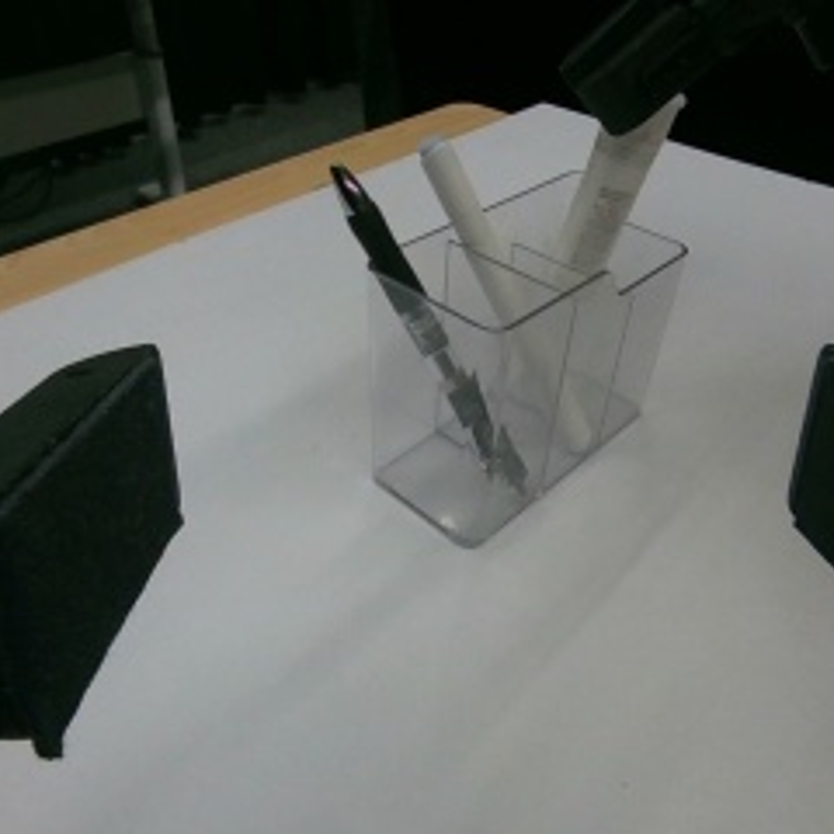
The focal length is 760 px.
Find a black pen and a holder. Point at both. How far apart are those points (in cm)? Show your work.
Black pen: at (498, 460), depth ≈ 26.9 cm
Holder: at (550, 345), depth ≈ 25.5 cm
Gap across the image ≈ 4.3 cm
Depth gap = 26.9 − 25.5 = 1.4 cm
Straight-line distance = √(gap across the image² + depth gap²) = √(4.3² + 1.4²) = 4.5 cm
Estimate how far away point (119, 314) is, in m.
0.42
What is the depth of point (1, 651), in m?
0.07
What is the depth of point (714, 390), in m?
0.38
